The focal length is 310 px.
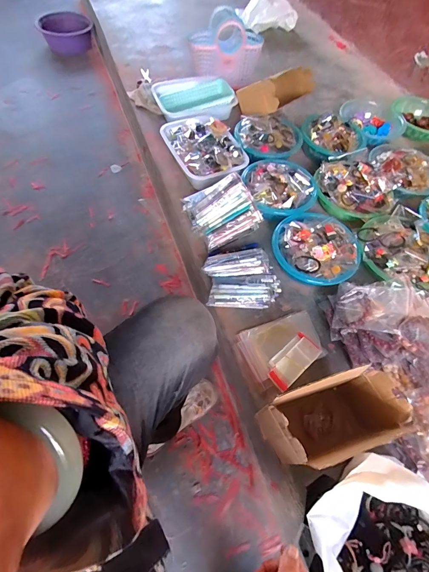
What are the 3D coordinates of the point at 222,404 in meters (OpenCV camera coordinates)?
(0.022, 0.315, 0.830)

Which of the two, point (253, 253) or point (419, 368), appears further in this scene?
point (253, 253)

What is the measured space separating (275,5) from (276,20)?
5.2cm

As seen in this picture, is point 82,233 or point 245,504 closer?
point 245,504

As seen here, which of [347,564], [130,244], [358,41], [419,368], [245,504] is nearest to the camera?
[347,564]

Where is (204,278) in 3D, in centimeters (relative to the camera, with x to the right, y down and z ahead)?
(-2.7, -2.0, 84.4)

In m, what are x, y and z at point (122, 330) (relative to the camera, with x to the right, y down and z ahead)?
(-0.137, 0.066, 0.466)

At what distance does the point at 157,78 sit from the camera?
115.4cm

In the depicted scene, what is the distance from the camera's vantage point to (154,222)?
1.148 meters

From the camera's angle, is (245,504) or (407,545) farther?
(245,504)

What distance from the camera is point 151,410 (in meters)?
0.453

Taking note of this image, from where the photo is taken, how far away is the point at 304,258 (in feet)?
2.553

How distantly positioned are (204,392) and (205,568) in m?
0.360

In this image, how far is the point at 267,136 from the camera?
0.958 m

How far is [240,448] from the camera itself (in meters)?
0.793

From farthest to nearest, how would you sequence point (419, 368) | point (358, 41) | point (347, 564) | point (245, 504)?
point (358, 41) > point (245, 504) > point (419, 368) > point (347, 564)

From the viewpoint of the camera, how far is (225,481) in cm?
75.9

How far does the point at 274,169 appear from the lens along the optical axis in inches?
35.31

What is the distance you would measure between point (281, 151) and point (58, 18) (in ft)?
4.682

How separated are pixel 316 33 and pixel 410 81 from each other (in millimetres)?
530

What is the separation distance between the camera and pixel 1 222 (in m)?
1.117

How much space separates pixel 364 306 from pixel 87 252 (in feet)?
2.853

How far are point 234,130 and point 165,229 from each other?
40.0cm
